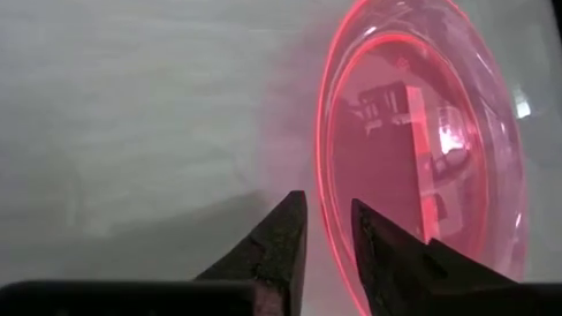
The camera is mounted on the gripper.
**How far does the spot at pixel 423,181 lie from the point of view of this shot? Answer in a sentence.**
The camera sees the spot at pixel 423,181 at a depth of 13.7 cm.

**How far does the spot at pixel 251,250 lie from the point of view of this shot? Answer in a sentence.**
The camera sees the spot at pixel 251,250 at a depth of 7.0 cm.

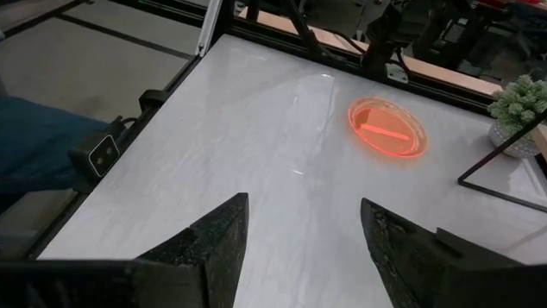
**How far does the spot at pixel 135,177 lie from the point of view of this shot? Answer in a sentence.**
The camera sees the spot at pixel 135,177 at a depth of 35.4 cm.

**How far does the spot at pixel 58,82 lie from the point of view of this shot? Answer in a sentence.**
The camera sees the spot at pixel 58,82 at a depth of 142.9 cm.

